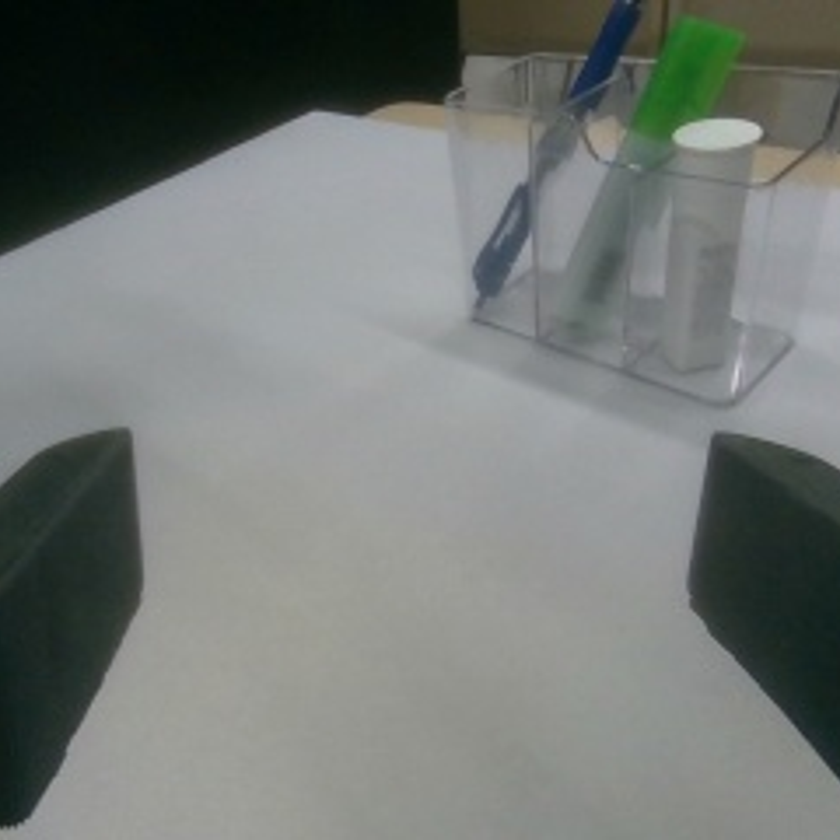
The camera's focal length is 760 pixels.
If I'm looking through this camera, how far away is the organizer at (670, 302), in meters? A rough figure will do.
Maybe 0.27m.
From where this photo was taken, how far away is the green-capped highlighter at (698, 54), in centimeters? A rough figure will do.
I'd estimate 26cm.
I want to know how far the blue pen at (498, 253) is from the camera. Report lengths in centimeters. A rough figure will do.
Maybe 32cm.
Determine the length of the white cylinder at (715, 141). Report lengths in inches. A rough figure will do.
It's 3in long.
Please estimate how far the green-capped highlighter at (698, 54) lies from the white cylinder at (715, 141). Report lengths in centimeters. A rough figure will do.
4cm
